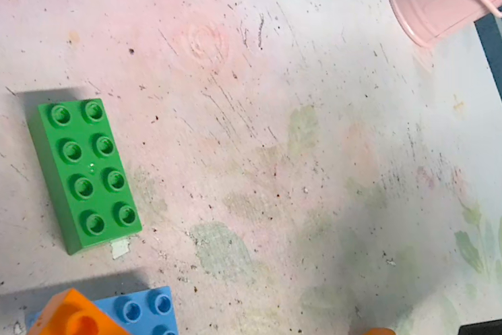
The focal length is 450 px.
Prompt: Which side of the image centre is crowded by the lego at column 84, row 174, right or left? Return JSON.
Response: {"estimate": "left"}

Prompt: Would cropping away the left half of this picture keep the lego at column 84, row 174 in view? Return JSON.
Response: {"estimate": "no"}

